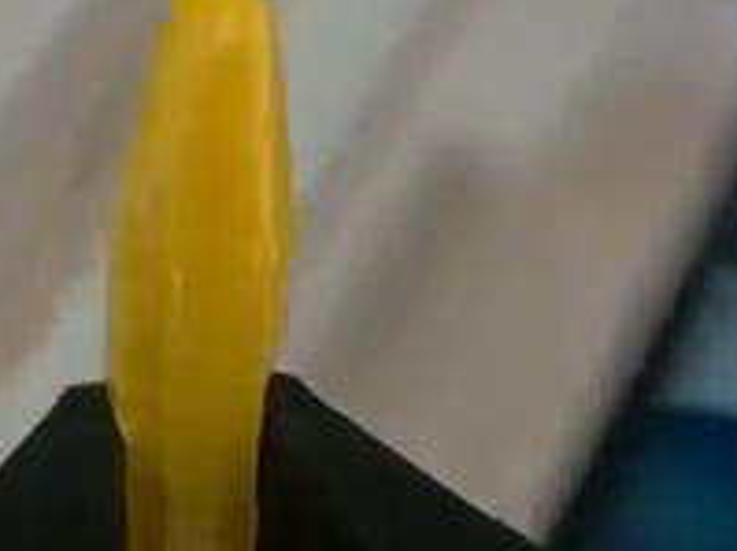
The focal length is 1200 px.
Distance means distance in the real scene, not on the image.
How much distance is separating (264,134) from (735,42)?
353 mm

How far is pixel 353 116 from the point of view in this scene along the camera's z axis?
328mm

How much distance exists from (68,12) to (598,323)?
177 millimetres

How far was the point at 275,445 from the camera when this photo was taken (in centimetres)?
9.3

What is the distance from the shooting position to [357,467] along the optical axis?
0.09 metres

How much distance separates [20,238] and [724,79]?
237 mm

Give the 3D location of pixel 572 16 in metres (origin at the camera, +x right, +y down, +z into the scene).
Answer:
(0.057, -0.077, 0.375)

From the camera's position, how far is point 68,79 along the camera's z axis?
0.28 metres

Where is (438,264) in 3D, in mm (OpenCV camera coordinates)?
(17, -3, 339)

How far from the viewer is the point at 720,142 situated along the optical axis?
40.3 centimetres

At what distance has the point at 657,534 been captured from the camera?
0.37 m

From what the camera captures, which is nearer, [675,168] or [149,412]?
[149,412]

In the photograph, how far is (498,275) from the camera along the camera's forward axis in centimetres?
35.0

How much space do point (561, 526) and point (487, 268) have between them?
2.90 inches

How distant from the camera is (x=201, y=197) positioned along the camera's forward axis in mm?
84

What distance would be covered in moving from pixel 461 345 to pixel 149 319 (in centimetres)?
25.8

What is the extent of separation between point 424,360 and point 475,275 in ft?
0.10

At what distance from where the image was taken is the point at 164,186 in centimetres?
8.4

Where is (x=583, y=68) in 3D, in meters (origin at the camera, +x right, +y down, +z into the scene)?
(0.060, -0.061, 0.375)
